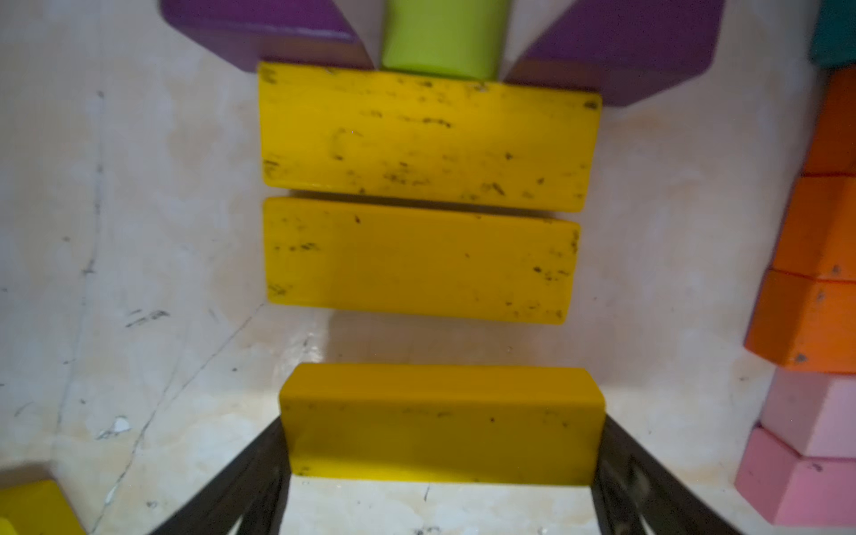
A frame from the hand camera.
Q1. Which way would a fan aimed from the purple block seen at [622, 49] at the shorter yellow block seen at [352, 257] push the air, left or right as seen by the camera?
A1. left

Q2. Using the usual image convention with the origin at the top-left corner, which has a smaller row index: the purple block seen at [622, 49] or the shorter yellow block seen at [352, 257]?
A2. the purple block

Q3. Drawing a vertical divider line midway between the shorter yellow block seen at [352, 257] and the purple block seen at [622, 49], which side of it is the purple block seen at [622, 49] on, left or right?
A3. right

